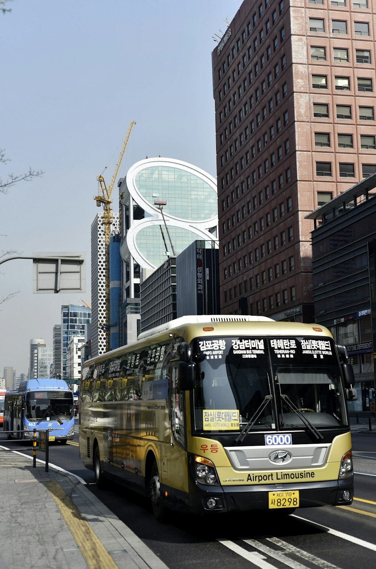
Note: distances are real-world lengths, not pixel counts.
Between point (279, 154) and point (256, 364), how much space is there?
6481 cm

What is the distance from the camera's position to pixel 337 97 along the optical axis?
69.0 meters

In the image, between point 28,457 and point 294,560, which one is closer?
point 294,560

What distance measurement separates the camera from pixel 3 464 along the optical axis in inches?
848

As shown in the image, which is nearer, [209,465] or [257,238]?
[209,465]

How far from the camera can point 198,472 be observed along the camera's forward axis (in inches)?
335

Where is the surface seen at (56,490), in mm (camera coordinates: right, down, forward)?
(-2569, 4046, 13484)

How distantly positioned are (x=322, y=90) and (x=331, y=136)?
15.8 ft

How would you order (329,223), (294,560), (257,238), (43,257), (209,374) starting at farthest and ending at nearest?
(257,238), (329,223), (43,257), (209,374), (294,560)

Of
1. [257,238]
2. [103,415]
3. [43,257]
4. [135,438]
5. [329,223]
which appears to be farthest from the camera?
[257,238]

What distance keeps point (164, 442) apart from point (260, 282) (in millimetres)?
66271

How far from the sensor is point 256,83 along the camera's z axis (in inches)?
3071

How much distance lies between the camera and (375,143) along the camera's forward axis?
68.8m

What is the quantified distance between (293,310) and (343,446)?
2275 inches

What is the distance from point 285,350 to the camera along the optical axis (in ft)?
29.9

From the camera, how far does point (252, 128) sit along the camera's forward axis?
7925cm

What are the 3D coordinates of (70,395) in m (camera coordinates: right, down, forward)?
(-5.73, 5.45, 33.66)

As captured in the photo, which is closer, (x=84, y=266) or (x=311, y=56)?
(x=84, y=266)

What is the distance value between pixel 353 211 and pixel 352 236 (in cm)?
209

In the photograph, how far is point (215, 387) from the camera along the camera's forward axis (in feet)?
28.9

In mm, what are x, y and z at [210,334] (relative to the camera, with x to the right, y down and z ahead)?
(302, 664, 9133)

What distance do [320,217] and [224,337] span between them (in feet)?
185

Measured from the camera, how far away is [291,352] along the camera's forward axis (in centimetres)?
912
